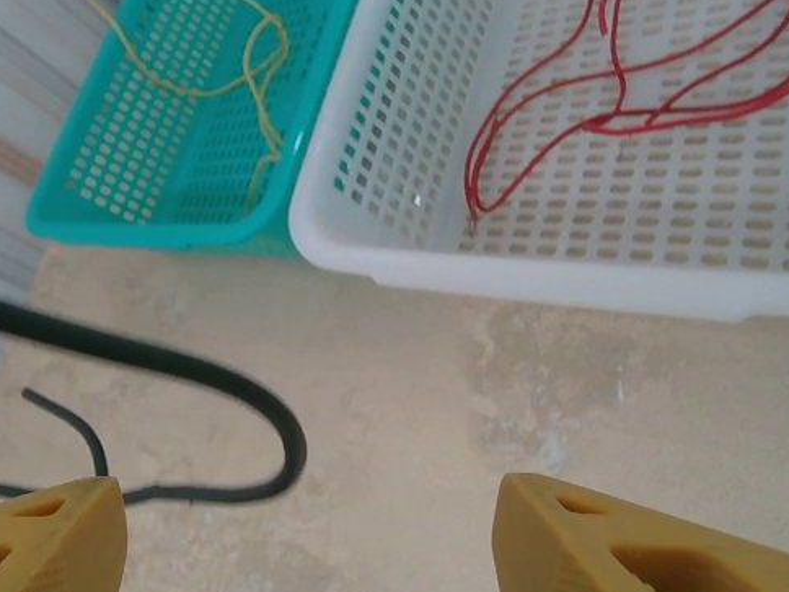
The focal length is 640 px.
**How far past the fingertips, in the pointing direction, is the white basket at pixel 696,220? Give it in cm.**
22.6 cm.

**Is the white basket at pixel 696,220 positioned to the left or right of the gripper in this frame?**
Right.

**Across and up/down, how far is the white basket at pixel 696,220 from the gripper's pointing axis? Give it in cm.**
19.0 cm to the right; 4.6 cm down.

